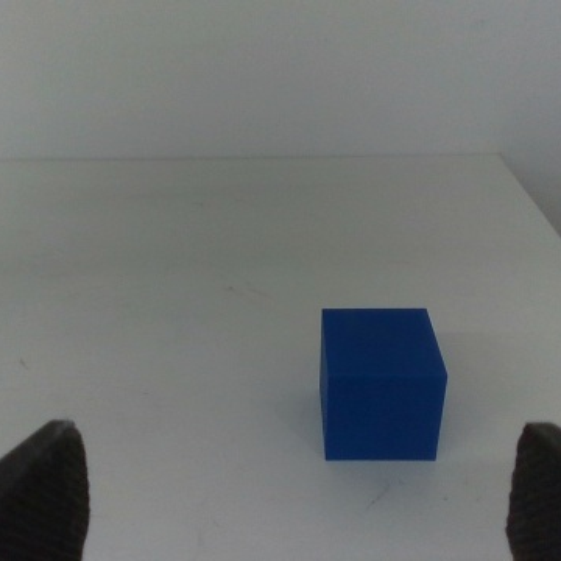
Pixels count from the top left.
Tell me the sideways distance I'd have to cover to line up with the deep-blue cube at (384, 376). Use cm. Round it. right 4 cm
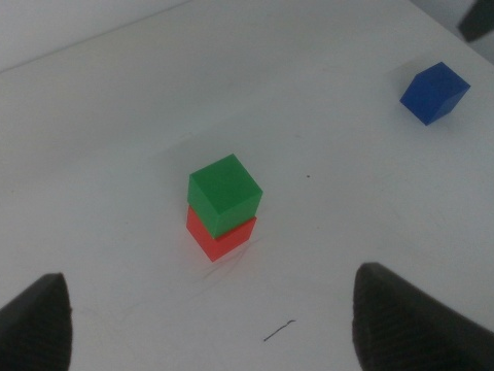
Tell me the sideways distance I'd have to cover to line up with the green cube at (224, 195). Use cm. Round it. right 2 cm
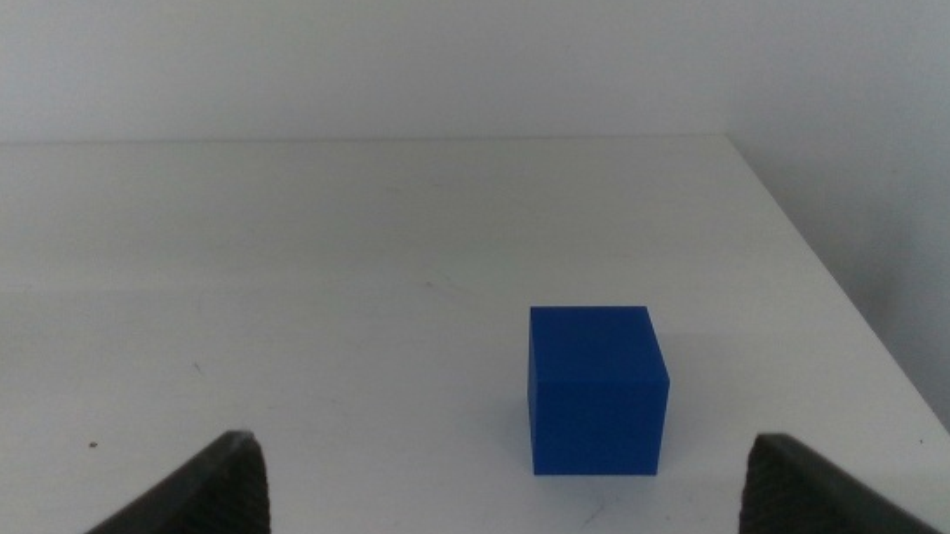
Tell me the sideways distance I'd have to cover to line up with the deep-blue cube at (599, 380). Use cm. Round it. right 4 cm
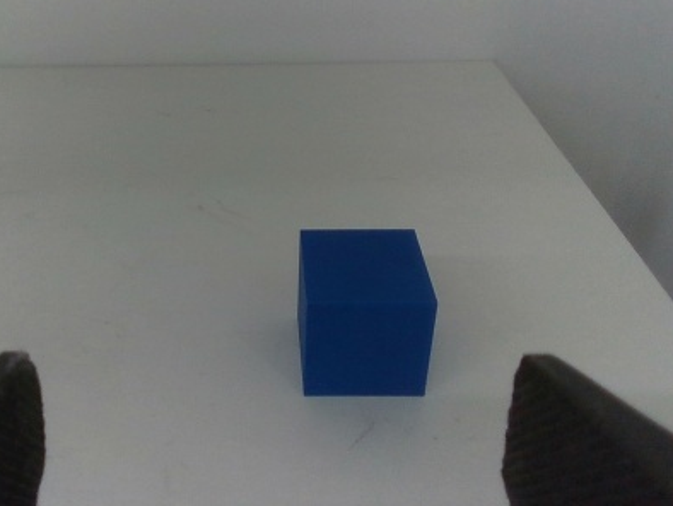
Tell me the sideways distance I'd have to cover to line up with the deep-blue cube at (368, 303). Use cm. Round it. right 4 cm
